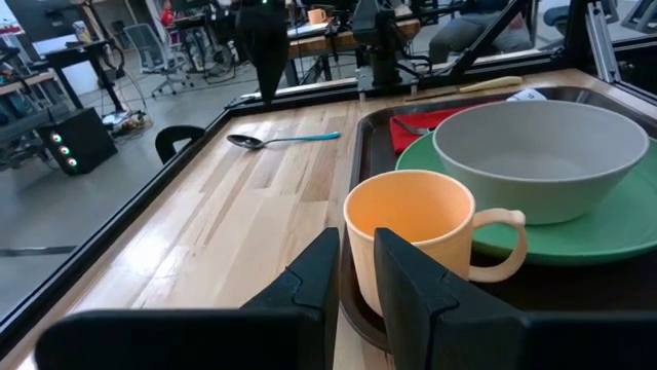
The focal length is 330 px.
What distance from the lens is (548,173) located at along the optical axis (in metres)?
0.35

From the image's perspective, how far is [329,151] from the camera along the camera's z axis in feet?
1.72

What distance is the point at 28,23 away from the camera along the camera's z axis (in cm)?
307.3

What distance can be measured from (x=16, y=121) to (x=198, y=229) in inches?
147.89

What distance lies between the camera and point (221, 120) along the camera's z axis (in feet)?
2.36

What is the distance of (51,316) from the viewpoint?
31.8cm

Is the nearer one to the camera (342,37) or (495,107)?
(495,107)

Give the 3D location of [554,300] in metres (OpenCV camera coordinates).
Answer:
(0.160, 0.080, 0.235)

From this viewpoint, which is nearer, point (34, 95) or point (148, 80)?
point (34, 95)

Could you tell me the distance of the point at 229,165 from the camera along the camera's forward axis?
0.54m

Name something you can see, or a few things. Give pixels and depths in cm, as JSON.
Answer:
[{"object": "cup", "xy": [411, 221], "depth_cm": 26.1}]

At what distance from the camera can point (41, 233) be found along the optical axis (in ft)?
7.53

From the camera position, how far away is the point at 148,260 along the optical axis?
368 mm

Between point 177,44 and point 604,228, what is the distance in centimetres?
552.5

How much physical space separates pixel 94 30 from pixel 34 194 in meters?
1.95

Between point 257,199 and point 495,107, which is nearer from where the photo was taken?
point 495,107

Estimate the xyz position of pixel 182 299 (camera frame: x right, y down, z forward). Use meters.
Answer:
(-0.139, 0.104, 0.310)

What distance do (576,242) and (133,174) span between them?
10.593 feet
